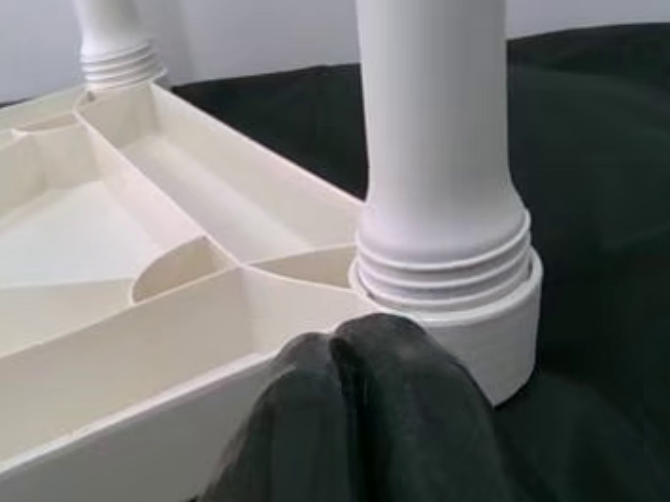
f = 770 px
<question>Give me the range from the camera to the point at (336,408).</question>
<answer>6.9 cm</answer>
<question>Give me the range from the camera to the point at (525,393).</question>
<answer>20.8 cm</answer>
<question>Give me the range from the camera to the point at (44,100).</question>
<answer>38.8 cm</answer>
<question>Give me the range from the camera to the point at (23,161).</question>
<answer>36.0 cm</answer>
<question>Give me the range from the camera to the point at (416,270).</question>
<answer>18.8 cm</answer>
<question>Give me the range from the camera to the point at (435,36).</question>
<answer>16.8 cm</answer>
